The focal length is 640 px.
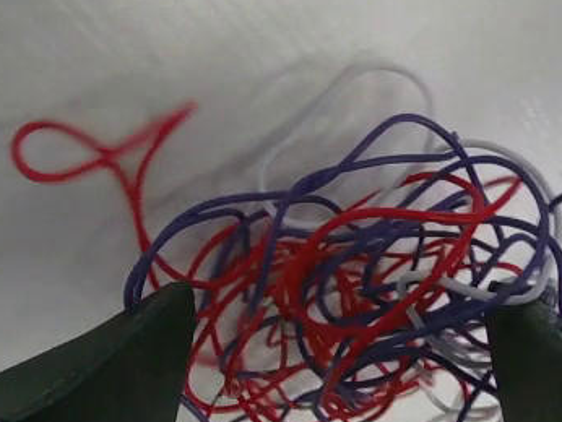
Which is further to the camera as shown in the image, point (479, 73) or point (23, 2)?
point (479, 73)

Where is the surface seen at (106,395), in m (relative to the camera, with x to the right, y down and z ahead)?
(-0.026, 0.028, 0.099)

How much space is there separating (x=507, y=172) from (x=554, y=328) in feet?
0.293

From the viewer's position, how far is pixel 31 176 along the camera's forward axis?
5.74 inches

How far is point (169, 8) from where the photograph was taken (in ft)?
0.461

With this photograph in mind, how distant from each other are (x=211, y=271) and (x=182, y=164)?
0.030m

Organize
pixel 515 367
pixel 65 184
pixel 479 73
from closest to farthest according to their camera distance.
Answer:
pixel 515 367 < pixel 65 184 < pixel 479 73

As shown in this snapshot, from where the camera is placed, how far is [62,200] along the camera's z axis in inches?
5.90

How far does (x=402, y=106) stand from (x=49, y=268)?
0.316 feet

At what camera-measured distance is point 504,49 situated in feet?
0.557

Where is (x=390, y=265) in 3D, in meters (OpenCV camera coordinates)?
(0.030, 0.015, 0.171)

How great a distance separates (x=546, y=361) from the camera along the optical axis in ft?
0.337

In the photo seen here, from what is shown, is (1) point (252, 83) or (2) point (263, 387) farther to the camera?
(2) point (263, 387)

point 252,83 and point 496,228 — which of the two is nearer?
point 252,83

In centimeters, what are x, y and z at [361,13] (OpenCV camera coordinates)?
(2.0, -4.8, 15.4)

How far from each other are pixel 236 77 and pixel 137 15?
2.5cm

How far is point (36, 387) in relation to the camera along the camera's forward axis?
3.47 inches

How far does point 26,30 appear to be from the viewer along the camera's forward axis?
134 millimetres

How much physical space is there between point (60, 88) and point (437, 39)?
92mm

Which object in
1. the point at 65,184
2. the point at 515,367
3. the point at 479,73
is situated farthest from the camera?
the point at 479,73

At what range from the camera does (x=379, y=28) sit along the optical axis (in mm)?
157

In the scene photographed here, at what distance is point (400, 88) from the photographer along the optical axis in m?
0.165
